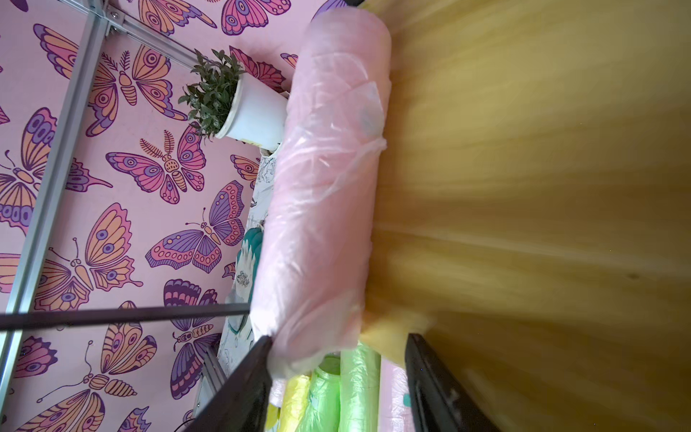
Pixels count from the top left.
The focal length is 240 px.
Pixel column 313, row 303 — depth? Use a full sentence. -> As far as I can tell, pixel column 313, row 303 is 3.7 in from the camera.
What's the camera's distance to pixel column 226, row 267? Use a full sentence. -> The photo places pixel column 226, row 267 at a depth of 29.4 in.
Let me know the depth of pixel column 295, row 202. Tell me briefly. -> Pixel column 295, row 202 is at a depth of 4.0 in.
